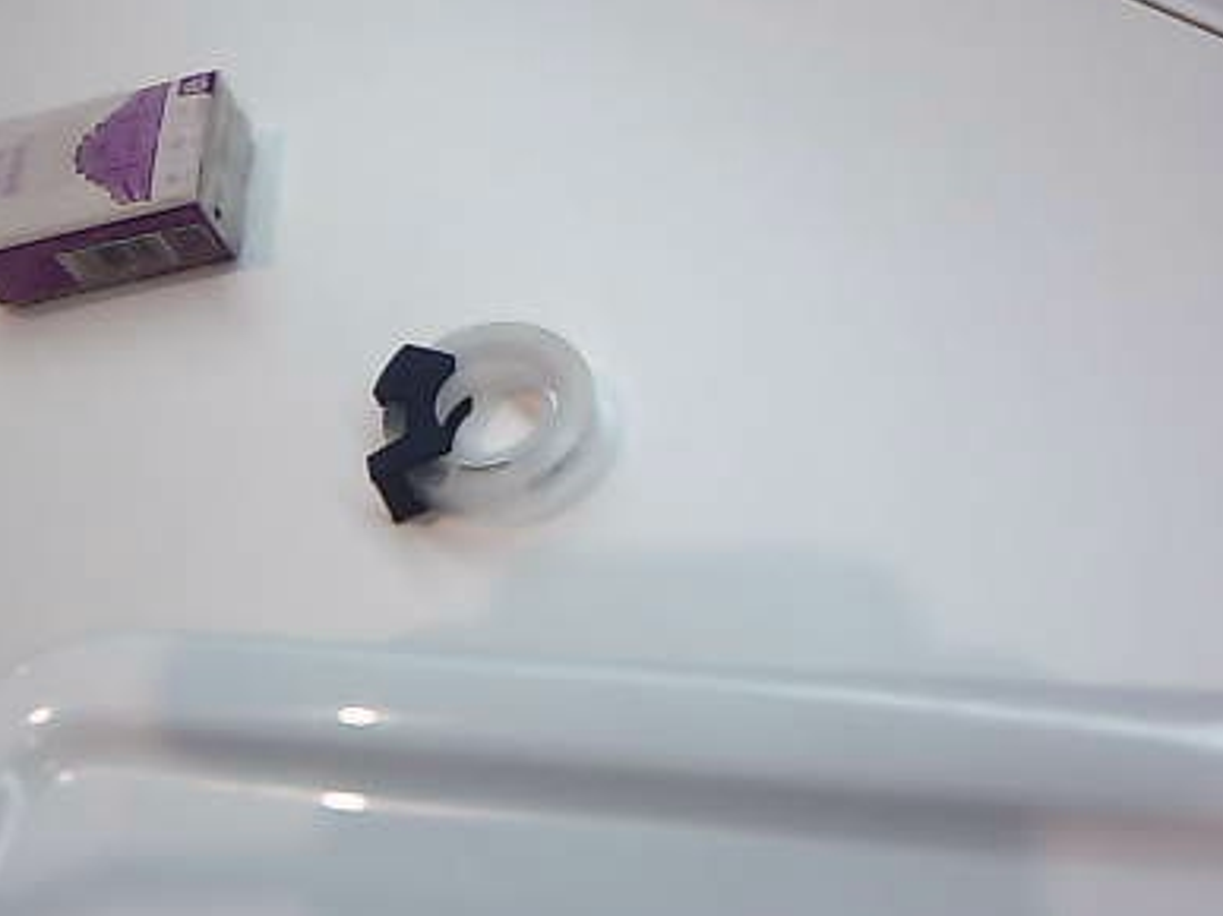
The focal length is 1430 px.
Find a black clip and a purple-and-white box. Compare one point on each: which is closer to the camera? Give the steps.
Black clip: pixel (415, 374), depth ≈ 33.2 cm
Purple-and-white box: pixel (112, 191), depth ≈ 39.0 cm
Comparison: 33.2 < 39.0
Answer: black clip
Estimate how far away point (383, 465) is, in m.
0.320
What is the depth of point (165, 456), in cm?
36.6
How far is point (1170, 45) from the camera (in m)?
0.341
